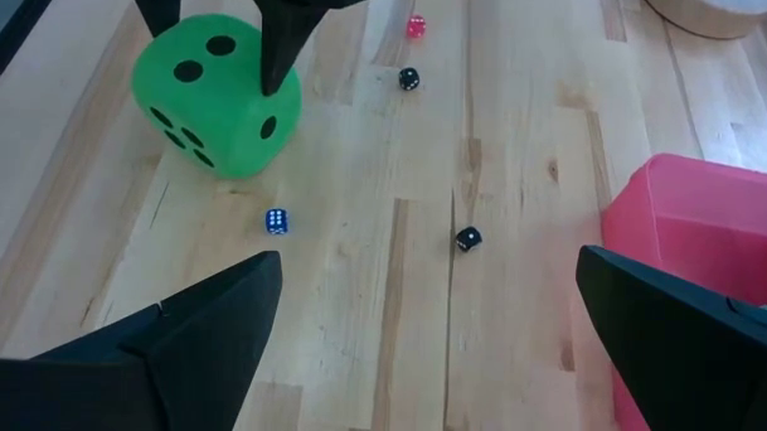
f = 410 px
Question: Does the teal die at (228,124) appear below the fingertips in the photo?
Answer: No.

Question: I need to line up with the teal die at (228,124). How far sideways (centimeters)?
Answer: Left: 11.4 centimeters.

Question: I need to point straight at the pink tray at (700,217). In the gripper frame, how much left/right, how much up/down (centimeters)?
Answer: Right: 22.8 centimeters, down: 6.9 centimeters.

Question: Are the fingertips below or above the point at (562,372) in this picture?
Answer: Above.

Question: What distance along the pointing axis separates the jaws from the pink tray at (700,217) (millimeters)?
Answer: 204 millimeters.

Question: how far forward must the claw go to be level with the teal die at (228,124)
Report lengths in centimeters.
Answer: 15.0 centimeters.

